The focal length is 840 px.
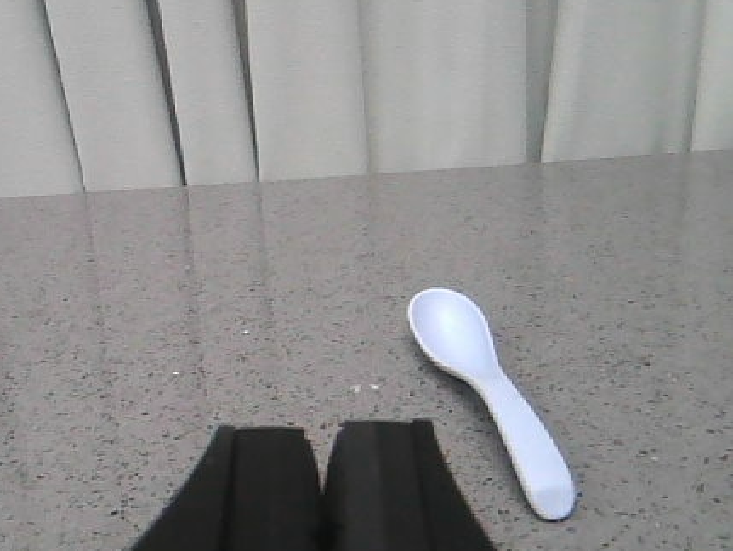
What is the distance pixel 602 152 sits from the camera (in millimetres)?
705

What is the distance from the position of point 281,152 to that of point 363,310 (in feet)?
0.863

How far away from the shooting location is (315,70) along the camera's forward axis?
656 millimetres

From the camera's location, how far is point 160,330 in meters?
0.437

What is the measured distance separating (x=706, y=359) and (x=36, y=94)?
1.676 feet

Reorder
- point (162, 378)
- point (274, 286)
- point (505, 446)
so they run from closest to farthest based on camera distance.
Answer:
point (505, 446) → point (162, 378) → point (274, 286)

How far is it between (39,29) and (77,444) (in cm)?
39.8

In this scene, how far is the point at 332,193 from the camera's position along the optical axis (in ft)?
2.136

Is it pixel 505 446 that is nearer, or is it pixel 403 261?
pixel 505 446

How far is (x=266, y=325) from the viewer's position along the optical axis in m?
0.439

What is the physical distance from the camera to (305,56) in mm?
650

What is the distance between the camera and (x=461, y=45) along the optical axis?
66.5cm

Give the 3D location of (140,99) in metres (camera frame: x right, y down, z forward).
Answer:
(-0.177, -0.138, 0.649)

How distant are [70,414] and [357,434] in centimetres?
29.5

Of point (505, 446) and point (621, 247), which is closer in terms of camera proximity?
point (505, 446)

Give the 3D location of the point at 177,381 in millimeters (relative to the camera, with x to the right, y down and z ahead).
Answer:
(-88, 50, 388)

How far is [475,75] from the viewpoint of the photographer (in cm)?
67.3

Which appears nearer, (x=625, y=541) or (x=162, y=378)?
(x=625, y=541)

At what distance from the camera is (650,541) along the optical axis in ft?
0.924

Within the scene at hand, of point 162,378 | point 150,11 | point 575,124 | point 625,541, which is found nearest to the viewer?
point 625,541

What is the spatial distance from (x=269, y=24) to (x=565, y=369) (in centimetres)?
37.9

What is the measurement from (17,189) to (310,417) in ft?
1.403

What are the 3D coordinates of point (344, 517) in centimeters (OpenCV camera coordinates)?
(-0.2, 2.5, 8.7)
